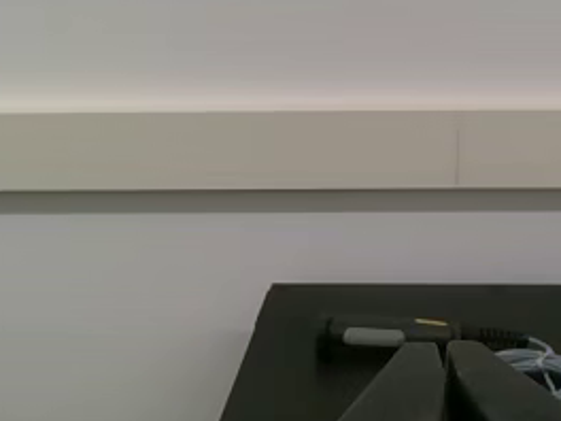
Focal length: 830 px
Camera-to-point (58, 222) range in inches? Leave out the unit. 45.4
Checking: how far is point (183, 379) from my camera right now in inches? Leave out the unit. 47.4
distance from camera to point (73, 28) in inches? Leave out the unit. 42.6
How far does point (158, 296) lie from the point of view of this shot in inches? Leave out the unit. 46.2
